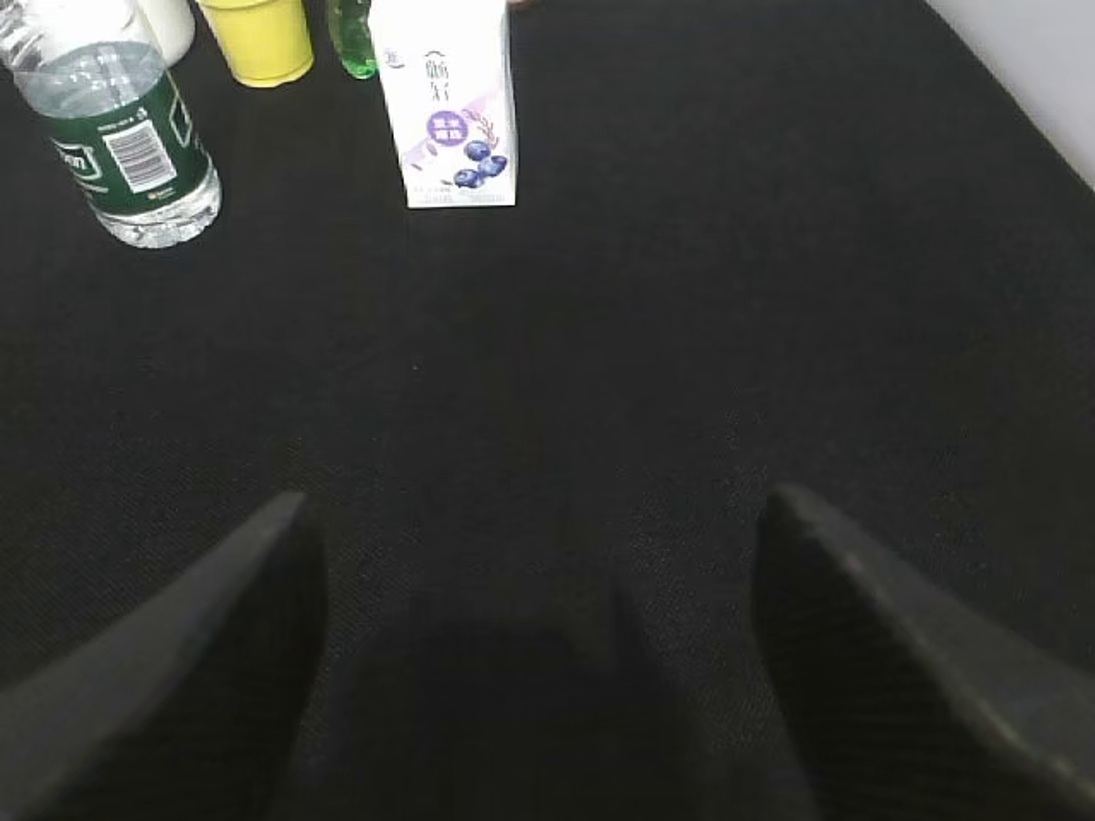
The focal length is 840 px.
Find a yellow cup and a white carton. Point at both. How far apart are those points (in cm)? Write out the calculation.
Yellow cup: pixel (262, 38), depth: about 44.3 cm
White carton: pixel (449, 106), depth: about 35.4 cm
Gap across the image: about 12.6 cm
Depth gap = 44.3 - 35.4 = 8.9 cm
Straight-line distance = sqrt(gap across the image^2 + depth gap^2) = sqrt(12.6^2 + 8.9^2) = 15.4 cm
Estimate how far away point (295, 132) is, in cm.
43.3
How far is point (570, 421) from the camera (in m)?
0.315
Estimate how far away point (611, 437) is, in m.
0.310
